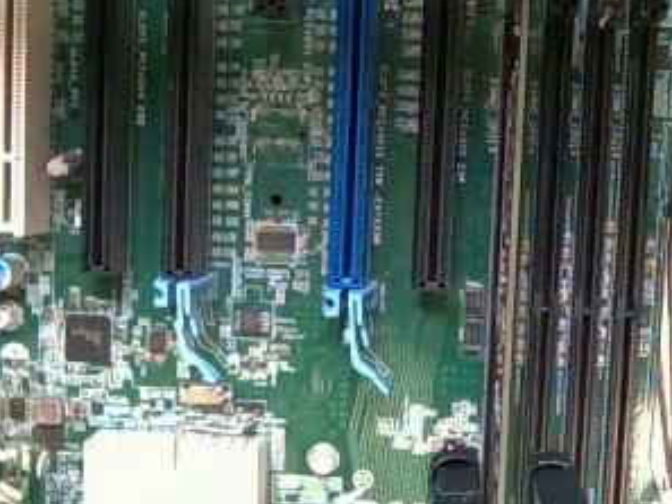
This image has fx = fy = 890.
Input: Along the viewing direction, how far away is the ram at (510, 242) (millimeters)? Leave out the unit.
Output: 217
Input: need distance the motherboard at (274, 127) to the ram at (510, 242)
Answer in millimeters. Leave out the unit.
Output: 65
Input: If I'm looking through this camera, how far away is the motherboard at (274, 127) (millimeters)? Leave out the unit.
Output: 226
